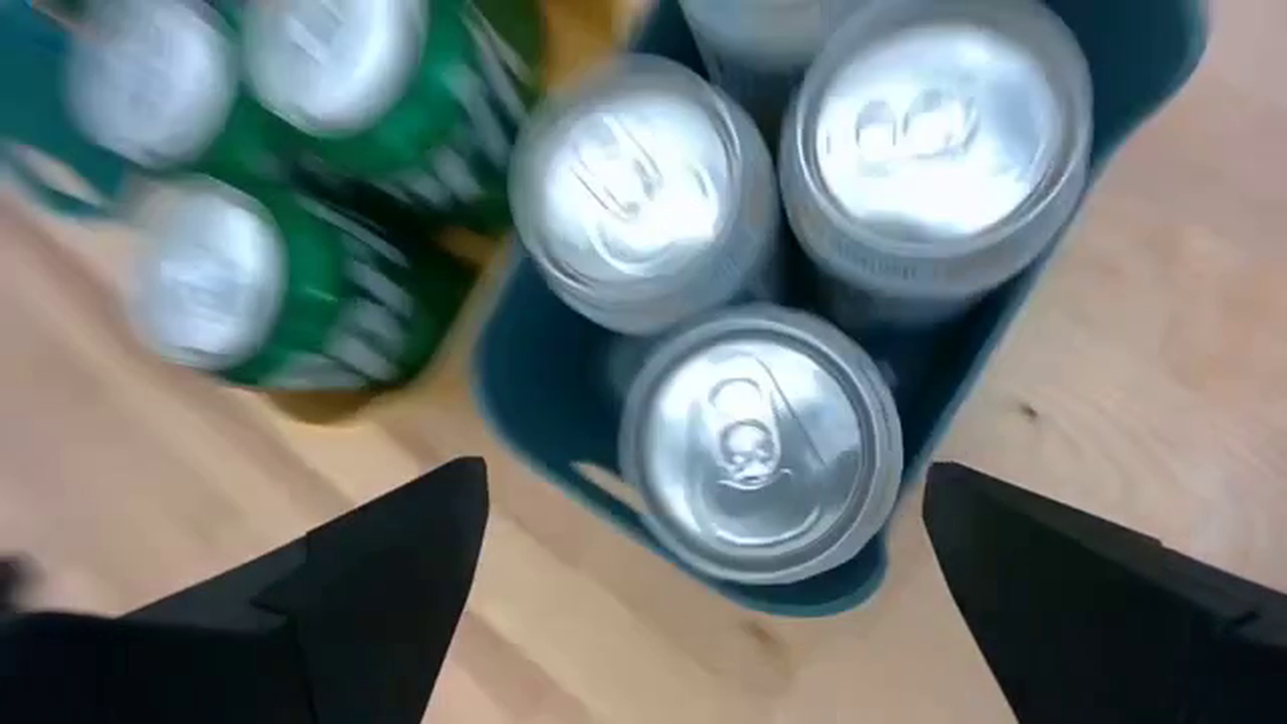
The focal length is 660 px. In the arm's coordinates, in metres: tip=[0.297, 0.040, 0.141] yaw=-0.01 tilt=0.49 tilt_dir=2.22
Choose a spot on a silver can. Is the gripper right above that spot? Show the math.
Silver can: at (763, 443)
Going straight down, the gripper lands at: (739, 456)
Offset right in the picture ≈ 0.005 m
Offset up in the picture ≈ 0.002 m
Picture right, in the arm's axes = (cos(yaw), sin(yaw)) = (cos(-0.01), sin(-0.01)) = (1.000, -0.010)
Picture up, in the arm's axes = (-sin(yaw), cos(yaw)) = (0.010, 1.000)
Move = offset right × picture right + offset up × picture up = 0.005 × (1.000, -0.010) + 0.002 × (0.010, 1.000) = (0.005, 0.002) m
Target = tip + move = (0.297, 0.040) + (0.005, 0.002) = (0.302, 0.042) m
Distance to move = √(0.005² + 0.002²) = 0.005 m
Lined up (within 0.02 m)? 0.005 < 0.02, so yes
